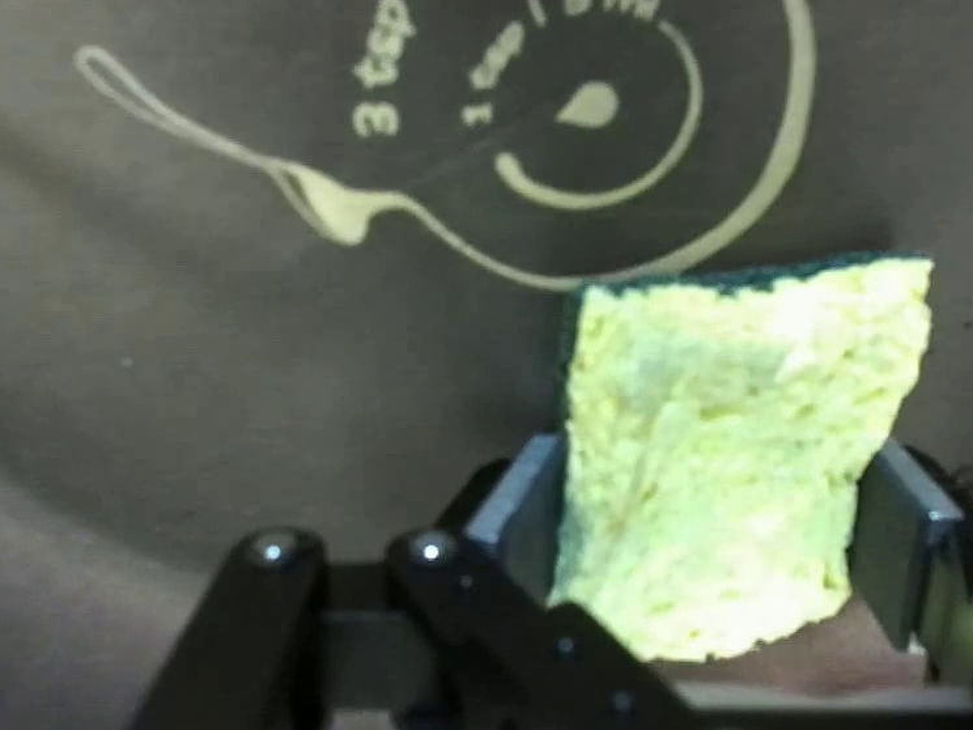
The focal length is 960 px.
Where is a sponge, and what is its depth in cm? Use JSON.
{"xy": [740, 376], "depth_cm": 13.7}
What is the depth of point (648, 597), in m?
0.150
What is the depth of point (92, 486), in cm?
16.5
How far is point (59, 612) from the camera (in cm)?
18.5
